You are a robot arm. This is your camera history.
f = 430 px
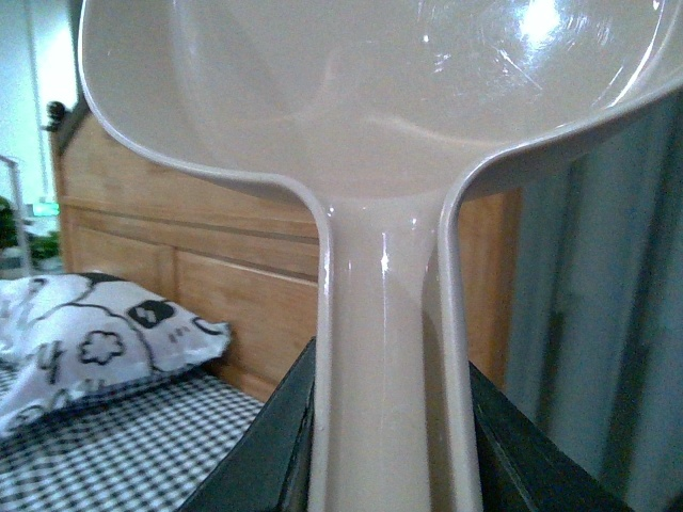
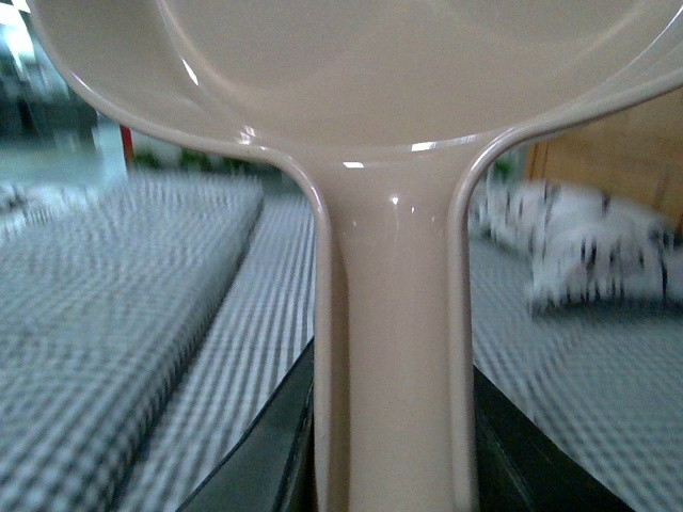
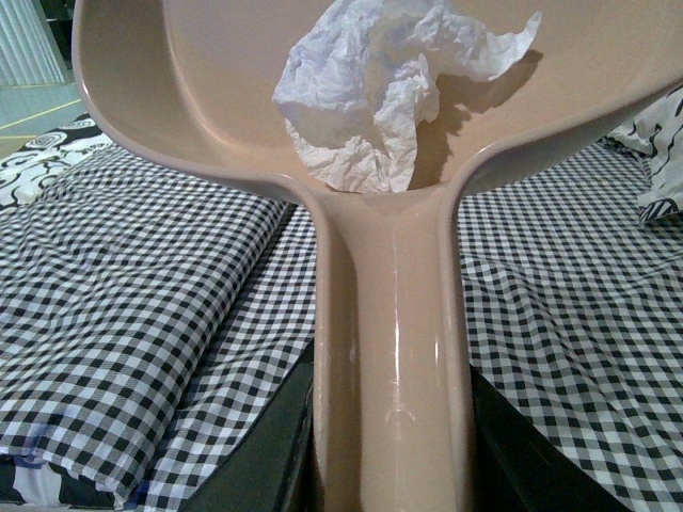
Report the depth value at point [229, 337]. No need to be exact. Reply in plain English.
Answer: 58 centimeters.
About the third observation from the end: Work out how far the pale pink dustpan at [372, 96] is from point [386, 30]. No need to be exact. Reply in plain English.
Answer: They're about 3 centimeters apart.
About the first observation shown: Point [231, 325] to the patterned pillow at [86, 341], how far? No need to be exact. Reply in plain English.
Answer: Around 24 centimeters, point to point.
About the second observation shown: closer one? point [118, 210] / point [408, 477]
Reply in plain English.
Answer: The nearer one is point [408, 477].
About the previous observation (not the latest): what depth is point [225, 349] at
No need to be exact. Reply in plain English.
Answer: The camera is 69 centimeters from point [225, 349].
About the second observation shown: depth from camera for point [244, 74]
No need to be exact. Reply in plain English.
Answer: 16 centimeters from the camera.
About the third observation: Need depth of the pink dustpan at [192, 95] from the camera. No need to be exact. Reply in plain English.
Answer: The pink dustpan at [192, 95] sits about 19 centimeters away.
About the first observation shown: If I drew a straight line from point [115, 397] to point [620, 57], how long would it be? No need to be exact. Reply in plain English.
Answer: Looks like 82 centimeters.
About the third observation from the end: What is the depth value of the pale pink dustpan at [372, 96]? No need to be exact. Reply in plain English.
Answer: Its depth is about 18 centimeters.
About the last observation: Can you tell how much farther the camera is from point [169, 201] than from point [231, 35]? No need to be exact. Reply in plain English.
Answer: My estimate is 54 centimeters.
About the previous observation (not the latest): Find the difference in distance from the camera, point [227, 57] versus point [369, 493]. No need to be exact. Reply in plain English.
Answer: About 9 centimeters.
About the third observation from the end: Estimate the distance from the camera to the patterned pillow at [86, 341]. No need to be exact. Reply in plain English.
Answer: I'd say 71 centimeters.
